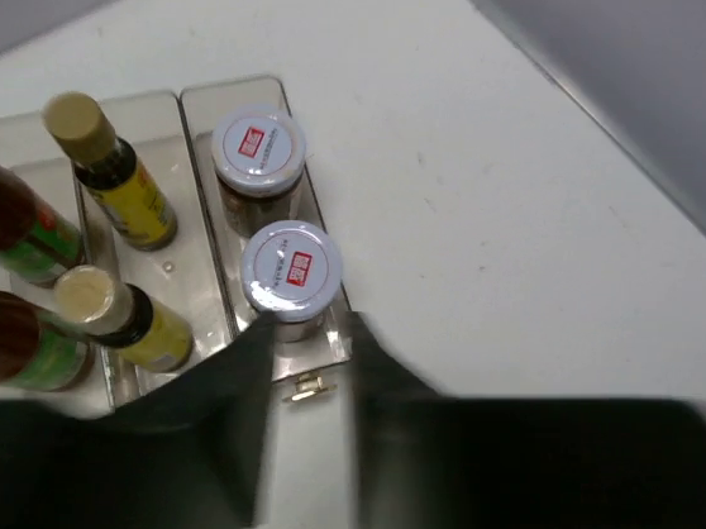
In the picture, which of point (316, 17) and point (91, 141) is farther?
point (316, 17)

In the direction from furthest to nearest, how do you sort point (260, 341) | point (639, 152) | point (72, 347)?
point (639, 152) → point (72, 347) → point (260, 341)

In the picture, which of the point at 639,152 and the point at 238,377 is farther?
the point at 639,152

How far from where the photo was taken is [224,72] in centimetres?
44.2

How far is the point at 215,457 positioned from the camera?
0.076 meters

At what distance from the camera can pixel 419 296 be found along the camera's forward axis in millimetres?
406

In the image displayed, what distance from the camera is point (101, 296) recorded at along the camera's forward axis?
0.220 meters

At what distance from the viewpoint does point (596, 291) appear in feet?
1.412

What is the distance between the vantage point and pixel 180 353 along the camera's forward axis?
336mm

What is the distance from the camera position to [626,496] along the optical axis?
30 mm

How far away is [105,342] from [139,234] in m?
0.119

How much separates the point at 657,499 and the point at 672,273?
0.492 m

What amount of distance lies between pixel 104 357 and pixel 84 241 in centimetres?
8.9

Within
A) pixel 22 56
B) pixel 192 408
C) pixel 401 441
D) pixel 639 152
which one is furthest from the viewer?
pixel 639 152

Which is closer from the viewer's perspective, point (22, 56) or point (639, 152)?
point (22, 56)

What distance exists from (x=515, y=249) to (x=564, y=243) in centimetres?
4.6

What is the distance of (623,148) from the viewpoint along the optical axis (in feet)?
1.586

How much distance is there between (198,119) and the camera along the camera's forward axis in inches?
16.00

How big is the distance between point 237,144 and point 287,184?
4.1 centimetres

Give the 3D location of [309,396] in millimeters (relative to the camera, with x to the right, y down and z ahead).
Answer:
(-33, 98, 369)

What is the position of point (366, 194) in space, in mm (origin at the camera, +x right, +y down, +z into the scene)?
(11, -60, 427)

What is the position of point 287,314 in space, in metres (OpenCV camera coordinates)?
(-0.038, 0.029, 0.290)

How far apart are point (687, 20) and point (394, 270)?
321mm
